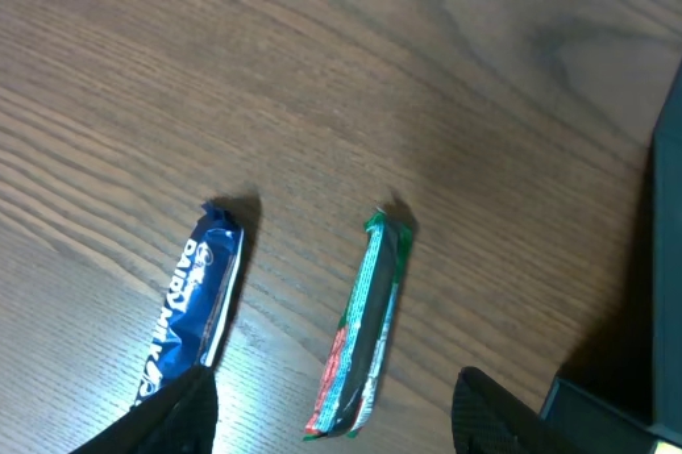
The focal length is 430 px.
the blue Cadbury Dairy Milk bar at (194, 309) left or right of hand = Left.
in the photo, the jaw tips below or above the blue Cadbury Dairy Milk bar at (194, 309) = Below.
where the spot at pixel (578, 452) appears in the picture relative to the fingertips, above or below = Below.
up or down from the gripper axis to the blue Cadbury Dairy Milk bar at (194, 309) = Down.
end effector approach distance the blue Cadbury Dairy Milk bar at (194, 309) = 13.1 cm.
